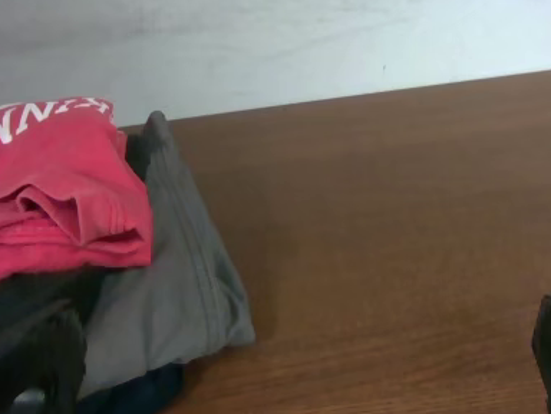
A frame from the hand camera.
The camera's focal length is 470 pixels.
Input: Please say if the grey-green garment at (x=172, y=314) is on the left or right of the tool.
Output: The answer is left.
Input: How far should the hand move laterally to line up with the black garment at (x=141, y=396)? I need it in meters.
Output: Best guess: 0.092m to the left.
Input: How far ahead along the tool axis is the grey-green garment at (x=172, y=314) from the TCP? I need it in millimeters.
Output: Close to 121mm.
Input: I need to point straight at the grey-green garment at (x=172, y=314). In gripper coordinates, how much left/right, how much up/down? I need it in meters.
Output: You'd move 0.077m to the left and 0.118m down.
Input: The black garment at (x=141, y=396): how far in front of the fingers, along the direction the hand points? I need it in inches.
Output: 3.8in ahead.
